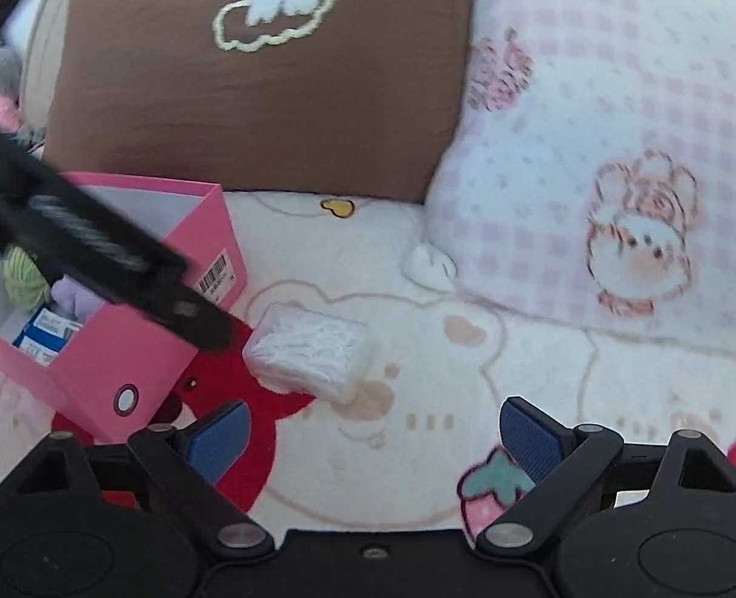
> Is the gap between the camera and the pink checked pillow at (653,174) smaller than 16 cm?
nope
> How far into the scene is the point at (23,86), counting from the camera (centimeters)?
~77.9 cm
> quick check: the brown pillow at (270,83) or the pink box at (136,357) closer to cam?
the pink box
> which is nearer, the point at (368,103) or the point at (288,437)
the point at (288,437)
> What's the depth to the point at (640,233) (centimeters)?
~30.7 cm
